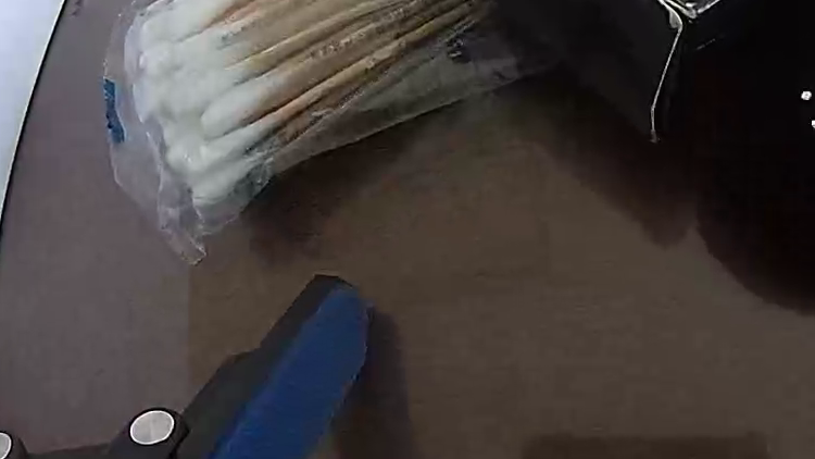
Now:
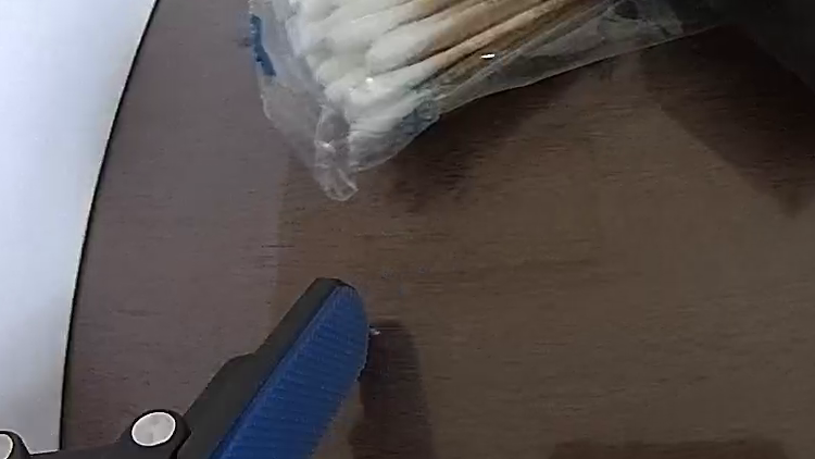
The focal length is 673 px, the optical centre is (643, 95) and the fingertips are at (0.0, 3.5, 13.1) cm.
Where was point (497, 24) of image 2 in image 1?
[327, 78]
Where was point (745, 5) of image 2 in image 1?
[579, 40]
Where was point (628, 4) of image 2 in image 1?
[460, 48]
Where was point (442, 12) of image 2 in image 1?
[274, 69]
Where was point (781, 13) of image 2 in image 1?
[612, 51]
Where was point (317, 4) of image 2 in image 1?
[161, 66]
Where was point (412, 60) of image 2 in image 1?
[244, 122]
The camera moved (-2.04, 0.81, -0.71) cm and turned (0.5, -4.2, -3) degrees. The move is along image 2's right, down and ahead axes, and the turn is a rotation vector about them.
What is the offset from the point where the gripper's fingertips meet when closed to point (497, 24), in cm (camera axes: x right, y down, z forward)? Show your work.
Match in image 1: (327, 78)
Lens distortion: too large to triangulate
Estimated depth ≈ 12.2 cm
Right of the camera = (x − centre x) × depth ÷ focal length = (497 − 643) × 12.2 ÷ 673 = -2.6 cm
Down from the camera = (y − centre y) × depth ÷ focal length = (24 − 95) × 12.2 ÷ 673 = -1.3 cm
From the fingertips = (right, down, depth) − fingertips = (-2.6, -1.3, 12.2) − (0.0, 3.5, 13.1) = (-2.6, -4.8, -0.9) cm
Would the fingertips close on that exact spot? no
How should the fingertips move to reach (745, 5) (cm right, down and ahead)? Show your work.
Match in image 1: (579, 40)
Lens distortion: small
Corrected for the turn = (579, 40) rotated by (-0.5, 4.2, 3) degrees = (631, 44)
Shift in x = 631 − 745 = -114 px
Pixels from centre = 631 − 643 = -12 px
Depth = (focal length × move right − pixels from centre × move ahead) ÷ shift = (673 × (-2.04) − (-12) × (-0.71)) ÷ (-114) = (-1372.92 − 8.52) ÷ (-114) = -1381.44 ÷ (-114) = 12.1 cm
Right of the camera = (x − centre x) × depth ÷ focal length = (745 − 643) × 12.1 ÷ 673 = 1.8 cm
Down from the camera = (y − centre y) × depth ÷ focal length = (5 − 95) × 12.1 ÷ 673 = -1.6 cm
From the fingertips = (right, down, depth) − fingertips = (1.8, -1.6, 12.1) − (0.0, 3.5, 13.1) = (1.8, -5.1, -1.0) cm
Would the fingertips close on that exact spot? no
